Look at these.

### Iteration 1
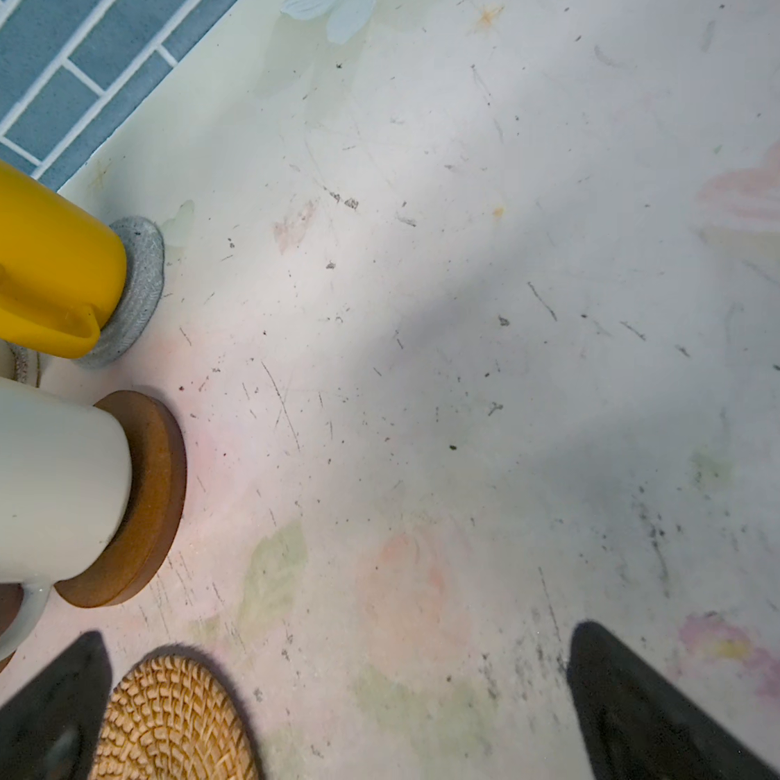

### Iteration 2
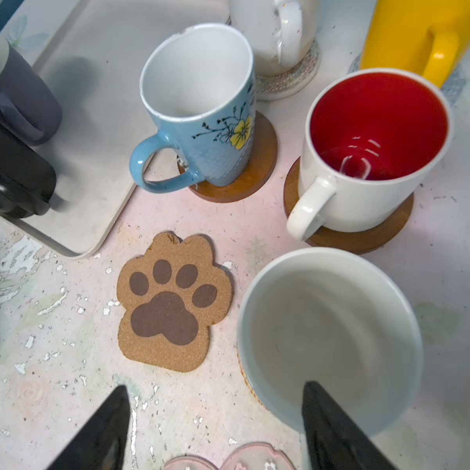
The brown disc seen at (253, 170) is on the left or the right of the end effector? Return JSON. {"result": "right"}
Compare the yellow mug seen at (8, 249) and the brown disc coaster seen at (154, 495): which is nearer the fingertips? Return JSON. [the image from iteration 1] {"result": "brown disc coaster"}
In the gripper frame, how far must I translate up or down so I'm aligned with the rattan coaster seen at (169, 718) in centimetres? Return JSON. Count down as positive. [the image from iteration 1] {"down_cm": 12.9}
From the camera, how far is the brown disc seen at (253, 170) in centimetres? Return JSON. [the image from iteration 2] {"result_cm": 27.1}
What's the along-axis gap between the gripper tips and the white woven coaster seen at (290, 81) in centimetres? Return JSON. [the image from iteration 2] {"result_cm": 28.3}
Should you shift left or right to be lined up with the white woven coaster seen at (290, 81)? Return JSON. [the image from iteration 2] {"result": "right"}
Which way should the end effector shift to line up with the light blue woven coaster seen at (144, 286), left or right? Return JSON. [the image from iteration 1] {"result": "left"}
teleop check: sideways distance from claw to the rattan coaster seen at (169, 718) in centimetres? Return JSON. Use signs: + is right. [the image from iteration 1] {"right_cm": -7.1}
